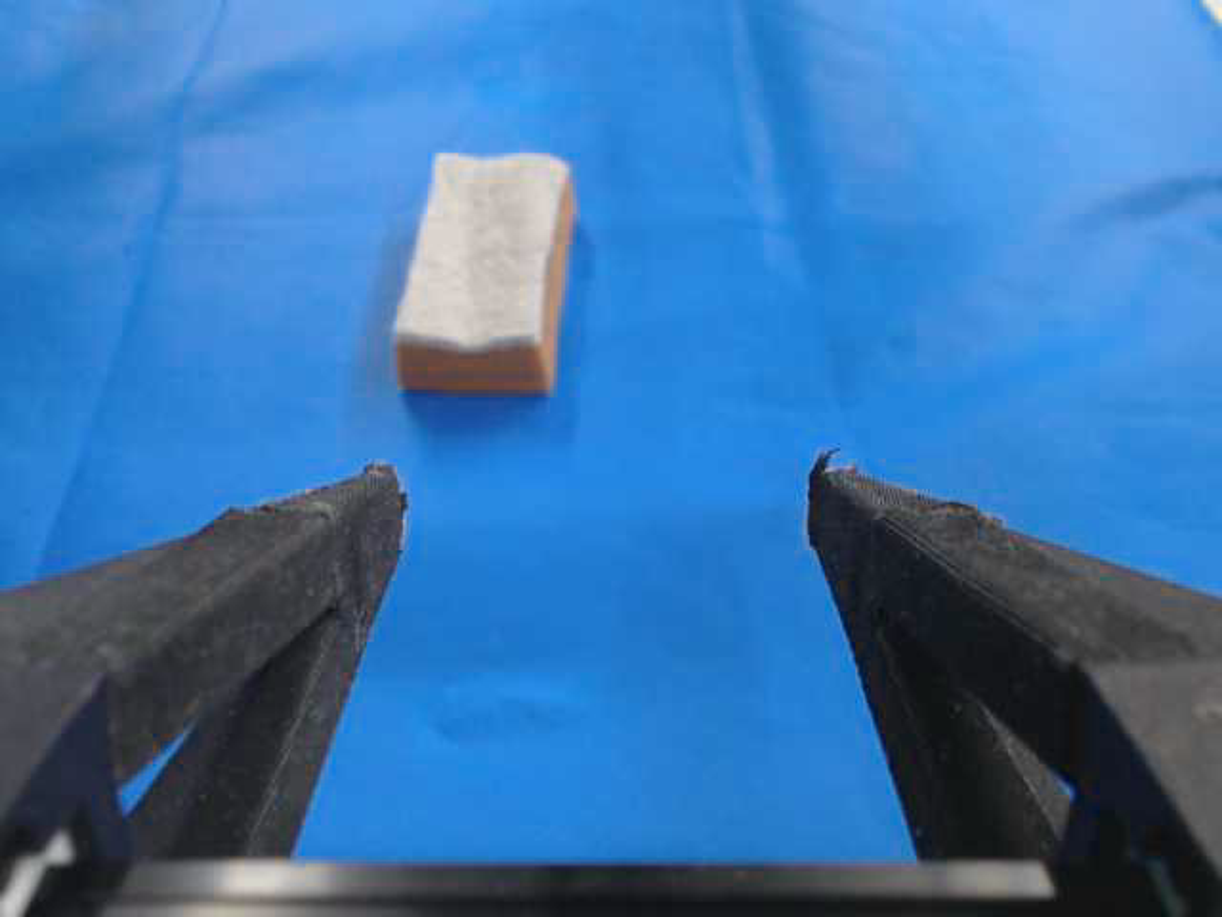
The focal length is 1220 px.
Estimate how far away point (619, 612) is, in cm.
39.9
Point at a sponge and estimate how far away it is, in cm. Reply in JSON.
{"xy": [478, 323], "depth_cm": 44.2}
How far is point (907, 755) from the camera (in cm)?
13.1
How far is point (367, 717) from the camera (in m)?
0.383
